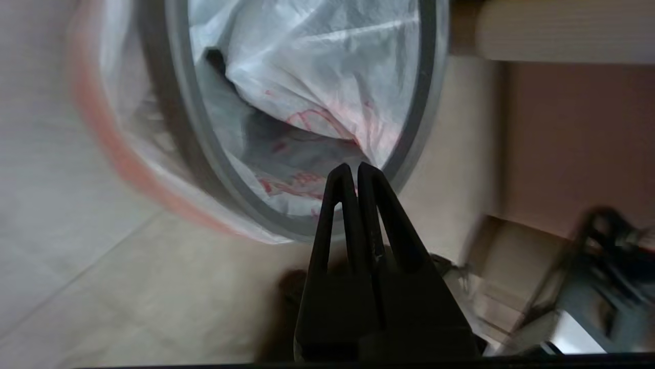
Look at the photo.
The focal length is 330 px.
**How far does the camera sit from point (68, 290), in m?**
0.397 metres

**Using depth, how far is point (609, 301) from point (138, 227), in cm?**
66.3 centimetres

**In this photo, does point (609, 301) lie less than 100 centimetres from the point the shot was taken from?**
yes

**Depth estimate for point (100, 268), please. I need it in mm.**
415 millimetres

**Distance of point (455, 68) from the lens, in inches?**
35.7 inches

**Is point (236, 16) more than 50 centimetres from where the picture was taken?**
no

